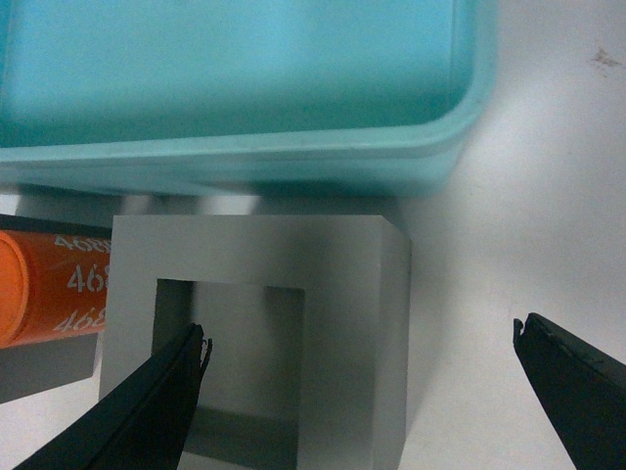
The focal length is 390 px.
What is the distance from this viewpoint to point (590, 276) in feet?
0.51

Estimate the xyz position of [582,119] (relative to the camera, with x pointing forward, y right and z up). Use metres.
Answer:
(0.161, 0.112, 0.050)

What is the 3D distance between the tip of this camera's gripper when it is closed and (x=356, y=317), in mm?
6

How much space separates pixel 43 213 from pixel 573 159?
0.30m

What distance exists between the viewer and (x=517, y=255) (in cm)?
16.5

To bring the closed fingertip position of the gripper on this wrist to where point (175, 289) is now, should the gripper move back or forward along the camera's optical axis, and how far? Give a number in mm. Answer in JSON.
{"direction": "forward", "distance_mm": 32}

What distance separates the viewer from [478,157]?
173 mm

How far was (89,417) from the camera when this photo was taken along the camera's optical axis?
68 millimetres

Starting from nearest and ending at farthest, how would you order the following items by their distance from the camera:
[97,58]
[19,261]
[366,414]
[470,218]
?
1. [366,414]
2. [19,261]
3. [470,218]
4. [97,58]

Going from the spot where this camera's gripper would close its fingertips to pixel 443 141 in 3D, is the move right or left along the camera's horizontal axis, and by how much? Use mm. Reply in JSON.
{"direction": "right", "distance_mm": 19}

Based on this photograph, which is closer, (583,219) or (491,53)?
(491,53)

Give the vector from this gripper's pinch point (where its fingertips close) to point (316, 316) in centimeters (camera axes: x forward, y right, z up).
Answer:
(0.8, -0.7, 0.1)

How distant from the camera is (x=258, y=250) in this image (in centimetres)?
11.5

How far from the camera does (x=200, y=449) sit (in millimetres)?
120

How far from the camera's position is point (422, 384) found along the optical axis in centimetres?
17.4

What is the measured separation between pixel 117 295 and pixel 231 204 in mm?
92

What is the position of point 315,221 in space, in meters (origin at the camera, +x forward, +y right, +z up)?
(0.110, 0.000, 0.005)

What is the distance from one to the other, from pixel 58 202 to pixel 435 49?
24.4 cm

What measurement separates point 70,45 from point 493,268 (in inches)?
11.68

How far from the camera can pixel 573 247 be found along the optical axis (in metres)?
0.16

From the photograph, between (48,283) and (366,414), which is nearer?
(366,414)

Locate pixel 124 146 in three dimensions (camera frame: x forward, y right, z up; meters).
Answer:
(0.107, -0.052, 0.026)

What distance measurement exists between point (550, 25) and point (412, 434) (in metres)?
0.19

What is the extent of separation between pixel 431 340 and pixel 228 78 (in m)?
0.17

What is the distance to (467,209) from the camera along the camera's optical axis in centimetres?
17.3

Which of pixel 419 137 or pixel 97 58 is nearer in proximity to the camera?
pixel 419 137

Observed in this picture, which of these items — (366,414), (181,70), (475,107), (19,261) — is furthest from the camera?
(181,70)
